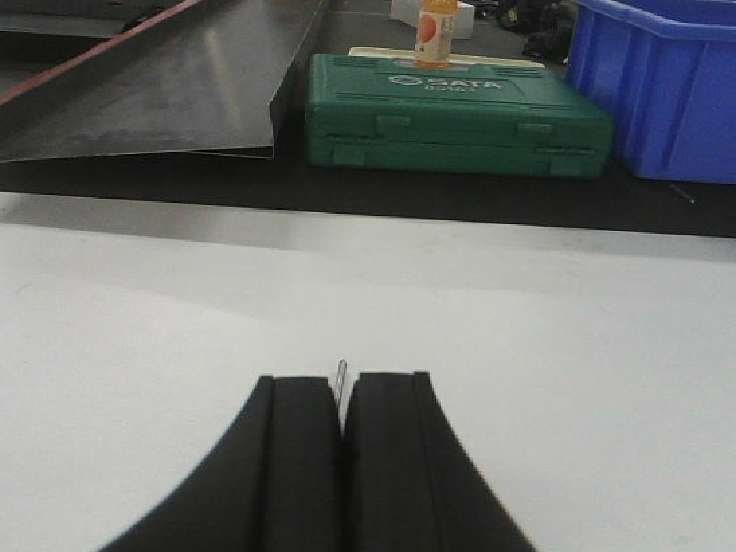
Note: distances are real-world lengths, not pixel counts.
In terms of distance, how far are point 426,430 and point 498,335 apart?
17.76 inches

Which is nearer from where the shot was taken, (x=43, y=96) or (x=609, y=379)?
(x=609, y=379)

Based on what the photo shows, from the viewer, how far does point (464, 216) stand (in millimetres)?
735

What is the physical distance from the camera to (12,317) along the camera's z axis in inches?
19.76

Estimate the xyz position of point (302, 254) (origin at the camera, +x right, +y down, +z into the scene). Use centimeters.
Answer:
(-6.3, -2.1, 63.5)

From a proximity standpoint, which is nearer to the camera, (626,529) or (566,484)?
(626,529)

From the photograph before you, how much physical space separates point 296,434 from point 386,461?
0.015 meters

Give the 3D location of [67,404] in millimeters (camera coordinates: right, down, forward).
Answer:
(-193, 83, 422)

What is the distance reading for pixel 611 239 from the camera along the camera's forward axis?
0.721 m

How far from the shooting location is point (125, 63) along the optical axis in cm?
105.1

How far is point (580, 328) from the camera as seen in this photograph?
55.9 cm

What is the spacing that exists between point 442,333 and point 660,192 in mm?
385

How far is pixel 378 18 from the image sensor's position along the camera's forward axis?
181.0 centimetres

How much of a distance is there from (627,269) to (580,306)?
105 millimetres

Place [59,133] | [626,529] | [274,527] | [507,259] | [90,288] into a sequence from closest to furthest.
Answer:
1. [274,527]
2. [626,529]
3. [90,288]
4. [507,259]
5. [59,133]

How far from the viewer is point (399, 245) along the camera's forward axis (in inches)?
26.38

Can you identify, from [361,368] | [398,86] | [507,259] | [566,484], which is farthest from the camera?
[398,86]

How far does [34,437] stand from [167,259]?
0.769ft

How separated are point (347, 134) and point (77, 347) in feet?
1.216

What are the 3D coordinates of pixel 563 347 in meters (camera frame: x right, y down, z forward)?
(0.154, 0.056, 0.532)

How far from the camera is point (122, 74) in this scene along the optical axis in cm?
100.0

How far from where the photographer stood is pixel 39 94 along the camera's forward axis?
780 mm
